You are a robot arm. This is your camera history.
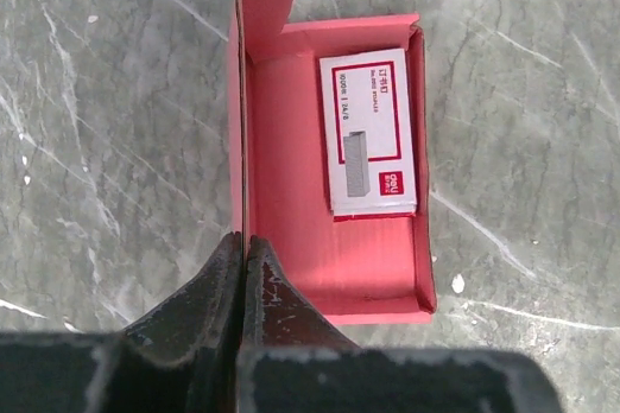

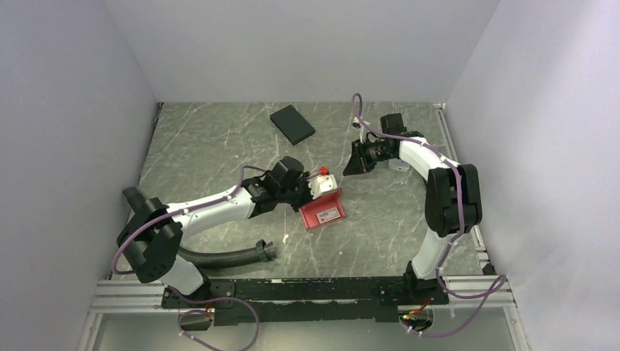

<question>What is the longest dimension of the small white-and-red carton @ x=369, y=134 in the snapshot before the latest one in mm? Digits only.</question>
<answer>71</answer>
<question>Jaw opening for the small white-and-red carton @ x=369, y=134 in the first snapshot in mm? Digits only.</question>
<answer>37</answer>
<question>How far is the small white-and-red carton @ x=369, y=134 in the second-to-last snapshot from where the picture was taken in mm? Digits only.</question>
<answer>227</answer>
